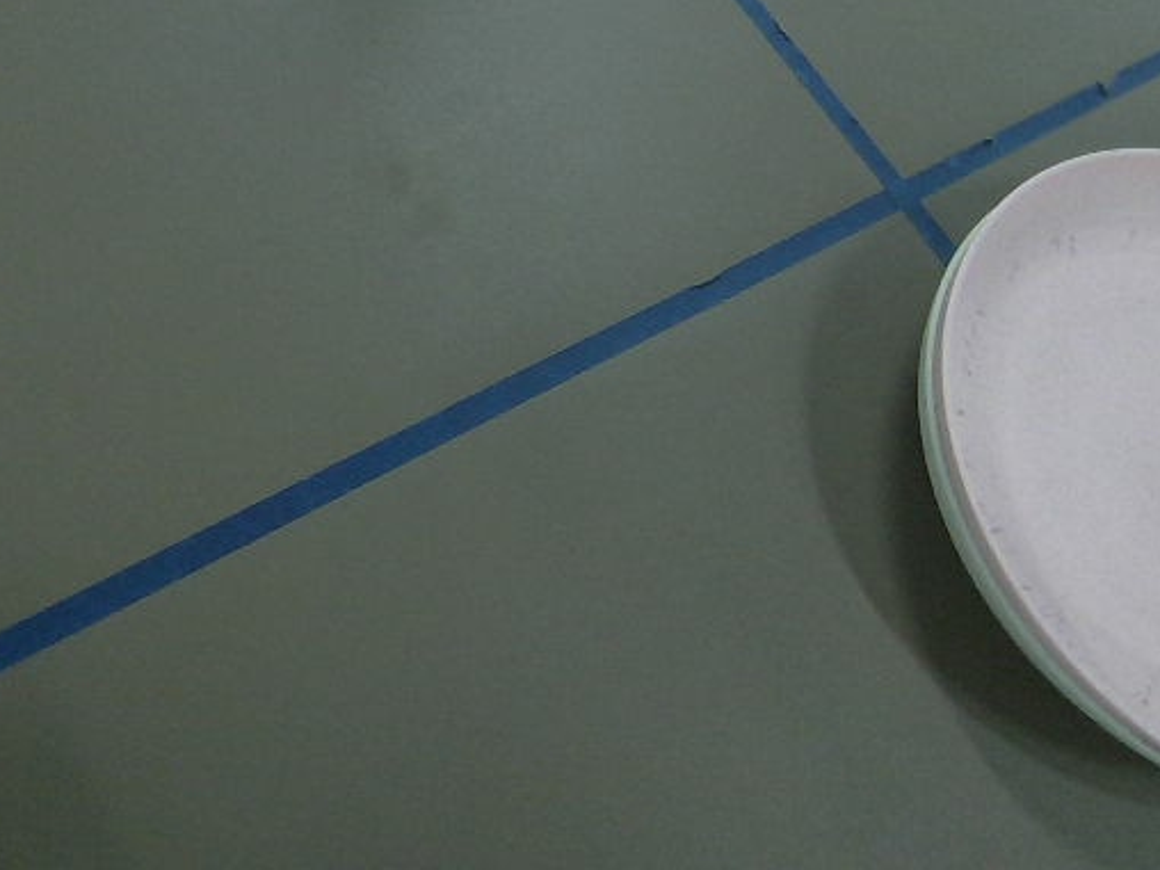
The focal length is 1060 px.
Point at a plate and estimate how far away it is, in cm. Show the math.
Pixel: (1065, 327)
Endpoints: (1062, 165), (1062, 690)
Apparent size = 690 - 165 = 525 px
Actual size ≈ 18.0 cm
Distance from the camera = focal length · actual size / apparent size = 1060 · 18.0 / 525 = 36.3 cm
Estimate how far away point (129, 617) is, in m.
0.296
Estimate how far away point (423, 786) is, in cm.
29.3
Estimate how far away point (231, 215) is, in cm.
35.1
